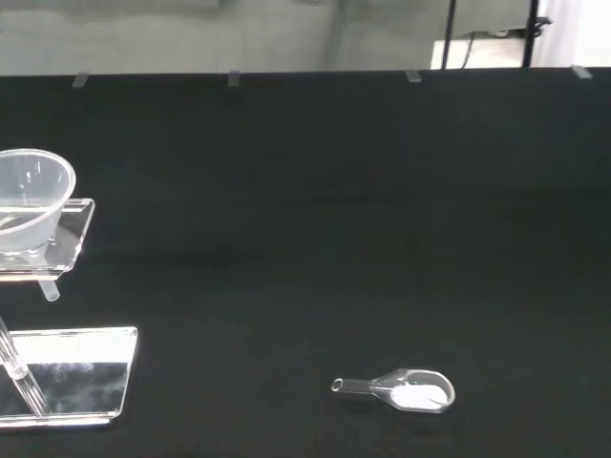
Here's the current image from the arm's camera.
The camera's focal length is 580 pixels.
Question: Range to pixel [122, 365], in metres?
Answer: Approximately 0.541 m.

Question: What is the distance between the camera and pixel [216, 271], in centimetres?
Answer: About 63.4 cm.

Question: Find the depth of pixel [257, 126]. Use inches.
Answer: Roughly 33.5 in from the viewpoint.

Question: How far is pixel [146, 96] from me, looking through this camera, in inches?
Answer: 35.7 in or so.

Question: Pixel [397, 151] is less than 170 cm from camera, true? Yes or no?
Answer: Yes.

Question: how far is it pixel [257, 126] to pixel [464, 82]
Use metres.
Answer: Around 0.356 m.

